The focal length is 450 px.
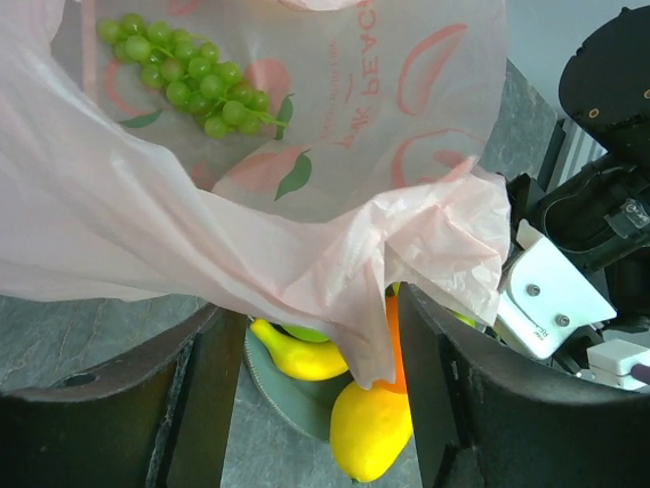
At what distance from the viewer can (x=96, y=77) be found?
353 millimetres

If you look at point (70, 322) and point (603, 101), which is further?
point (70, 322)

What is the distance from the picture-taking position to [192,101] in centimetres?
36.3

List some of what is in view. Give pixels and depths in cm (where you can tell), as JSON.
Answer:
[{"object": "banana", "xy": [297, 359], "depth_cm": 36.0}, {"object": "bag", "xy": [377, 328]}, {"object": "mango", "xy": [371, 426], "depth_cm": 34.7}]

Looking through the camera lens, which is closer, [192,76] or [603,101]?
[603,101]

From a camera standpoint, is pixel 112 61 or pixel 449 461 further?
pixel 112 61

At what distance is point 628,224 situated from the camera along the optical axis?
24.0 cm

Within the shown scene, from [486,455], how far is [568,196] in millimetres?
239

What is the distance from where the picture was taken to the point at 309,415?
38.3cm

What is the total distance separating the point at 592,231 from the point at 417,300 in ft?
0.600

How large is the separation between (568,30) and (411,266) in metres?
0.586

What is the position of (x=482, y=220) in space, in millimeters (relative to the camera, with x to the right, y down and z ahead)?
(64, -10, 181)

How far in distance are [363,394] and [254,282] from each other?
257mm

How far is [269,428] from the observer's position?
1.256 feet

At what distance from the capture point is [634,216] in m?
0.237

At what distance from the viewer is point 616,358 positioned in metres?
0.190

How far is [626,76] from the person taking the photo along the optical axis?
0.190 metres

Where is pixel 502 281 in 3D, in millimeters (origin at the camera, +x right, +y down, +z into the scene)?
(85, 18, 214)
